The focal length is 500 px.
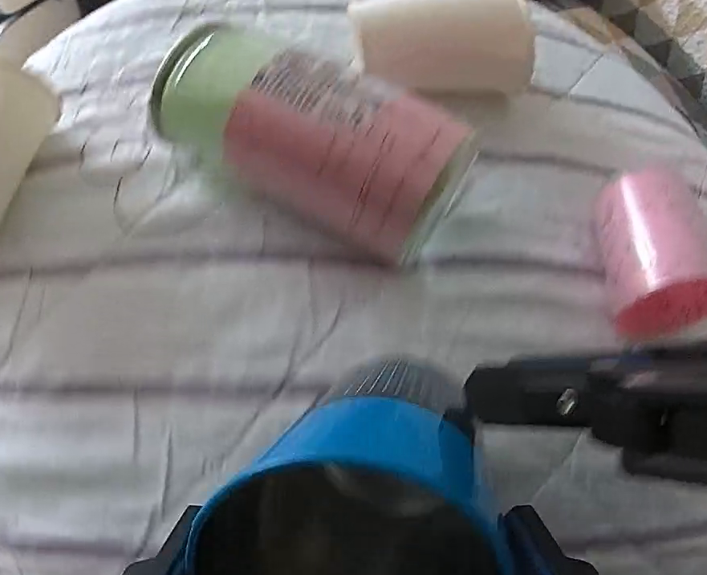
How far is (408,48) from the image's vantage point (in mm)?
230

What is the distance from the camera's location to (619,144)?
273 millimetres

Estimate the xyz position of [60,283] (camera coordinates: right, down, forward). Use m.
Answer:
(-0.139, -0.008, 0.208)

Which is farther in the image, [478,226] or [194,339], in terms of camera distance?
[478,226]

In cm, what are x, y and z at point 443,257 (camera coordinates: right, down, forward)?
(4.1, -1.5, 22.7)

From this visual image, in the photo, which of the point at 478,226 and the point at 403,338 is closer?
the point at 403,338

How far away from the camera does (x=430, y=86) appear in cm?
25.2

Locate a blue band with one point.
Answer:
(368,491)

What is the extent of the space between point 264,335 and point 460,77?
0.168m

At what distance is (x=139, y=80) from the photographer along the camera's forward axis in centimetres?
26.5

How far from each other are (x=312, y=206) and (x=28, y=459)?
6.48 inches

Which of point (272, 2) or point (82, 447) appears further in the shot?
point (272, 2)

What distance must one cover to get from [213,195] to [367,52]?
10.4 centimetres

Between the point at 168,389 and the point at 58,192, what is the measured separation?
131 mm

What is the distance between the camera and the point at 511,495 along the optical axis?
0.603 feet

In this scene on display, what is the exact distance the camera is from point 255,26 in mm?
289

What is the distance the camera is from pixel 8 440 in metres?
0.175

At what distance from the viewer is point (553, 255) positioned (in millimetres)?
232
